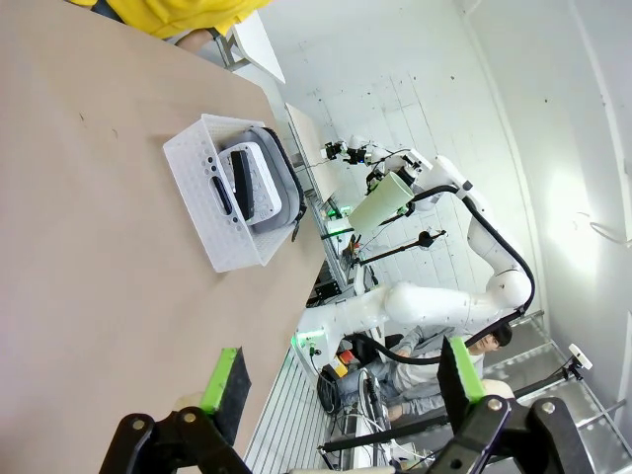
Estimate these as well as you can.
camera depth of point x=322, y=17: 307.4 cm
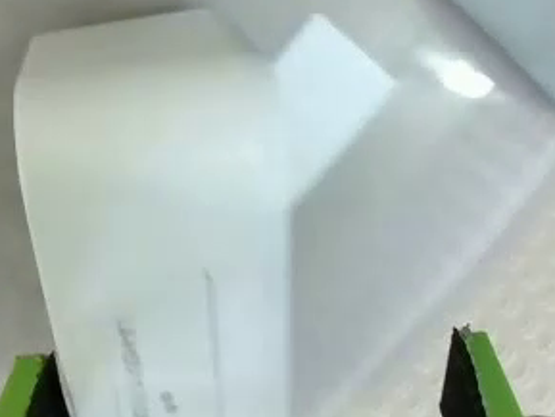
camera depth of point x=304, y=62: 19.5 cm
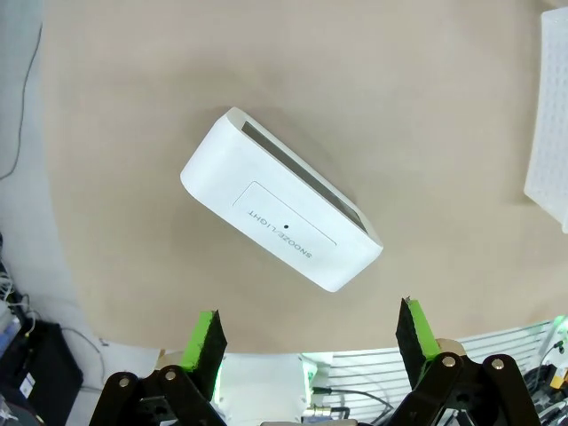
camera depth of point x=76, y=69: 20.7 cm
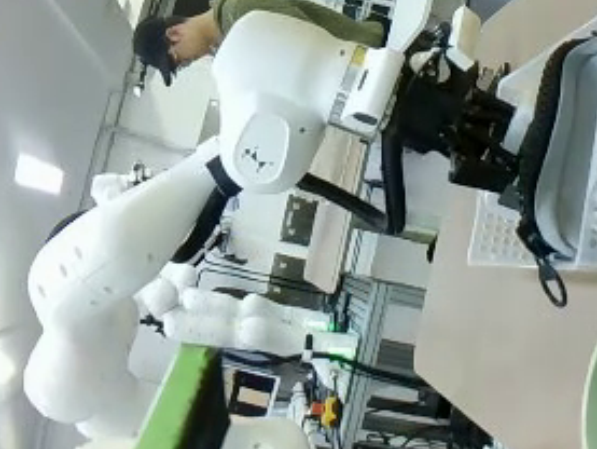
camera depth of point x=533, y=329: 79.1 cm
